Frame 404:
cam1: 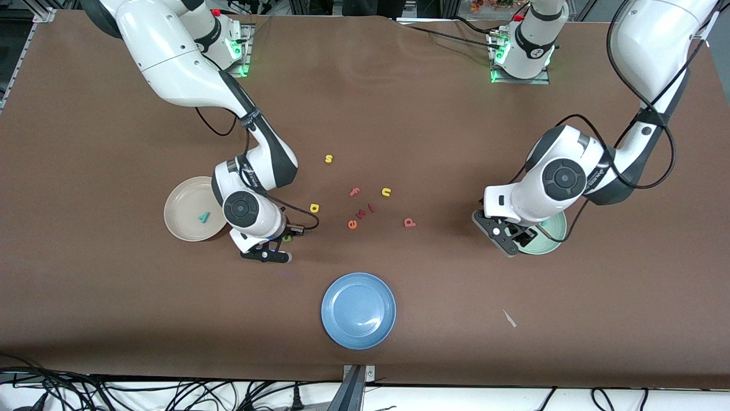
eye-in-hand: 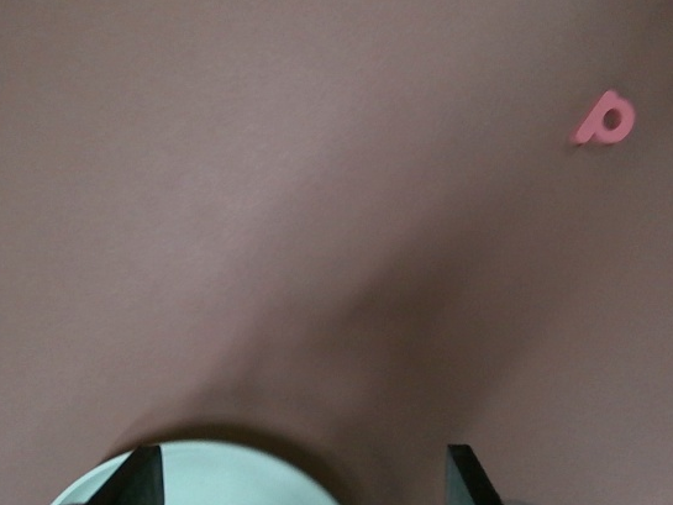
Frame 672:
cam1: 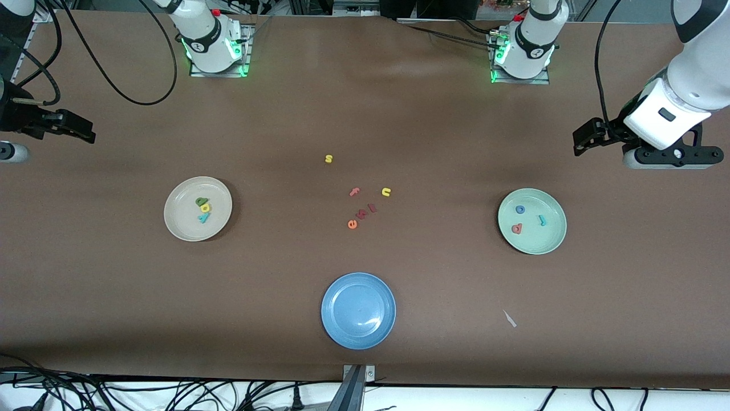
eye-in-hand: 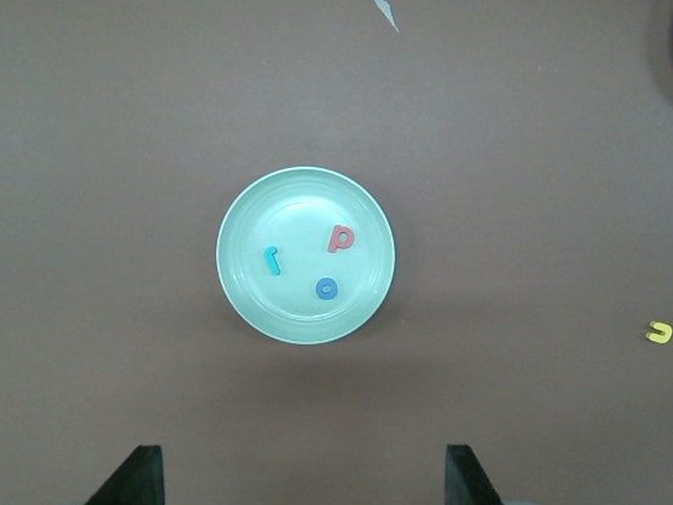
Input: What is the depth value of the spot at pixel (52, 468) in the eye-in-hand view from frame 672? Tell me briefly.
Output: The depth is 0.583 m.
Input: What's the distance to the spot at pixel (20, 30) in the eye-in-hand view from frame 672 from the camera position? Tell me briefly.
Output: It's roughly 0.529 m from the lens.
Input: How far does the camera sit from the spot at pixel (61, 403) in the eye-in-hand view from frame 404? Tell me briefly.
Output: Close to 0.268 m.
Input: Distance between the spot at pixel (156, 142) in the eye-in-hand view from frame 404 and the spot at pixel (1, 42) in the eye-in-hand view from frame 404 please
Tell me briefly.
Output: They're about 0.091 m apart.
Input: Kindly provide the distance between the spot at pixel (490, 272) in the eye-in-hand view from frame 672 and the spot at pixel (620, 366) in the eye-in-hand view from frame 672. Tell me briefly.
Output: I'd say 0.199 m.
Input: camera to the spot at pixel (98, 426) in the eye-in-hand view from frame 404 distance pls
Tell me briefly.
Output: Close to 0.270 m.
